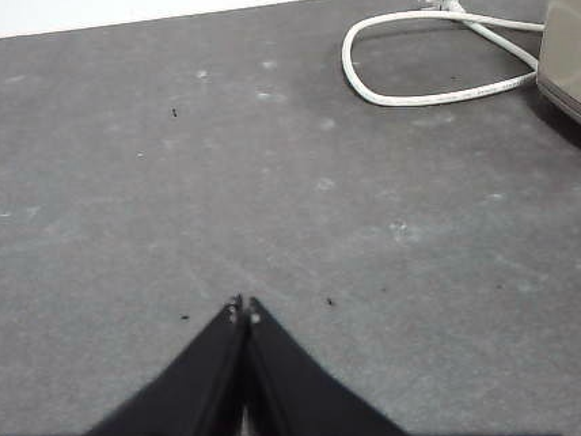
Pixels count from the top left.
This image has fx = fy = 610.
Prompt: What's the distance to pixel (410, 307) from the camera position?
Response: Approx. 30.8 centimeters

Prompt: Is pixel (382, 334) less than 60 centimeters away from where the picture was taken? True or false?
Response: True

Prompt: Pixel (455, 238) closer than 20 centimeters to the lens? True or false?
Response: False

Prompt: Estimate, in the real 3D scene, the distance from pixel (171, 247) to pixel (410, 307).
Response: Approx. 13.9 centimeters

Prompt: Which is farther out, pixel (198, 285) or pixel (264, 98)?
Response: Pixel (264, 98)

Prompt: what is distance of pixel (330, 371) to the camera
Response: Approx. 27.8 centimeters

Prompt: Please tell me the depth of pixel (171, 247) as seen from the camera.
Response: Approx. 35.7 centimeters

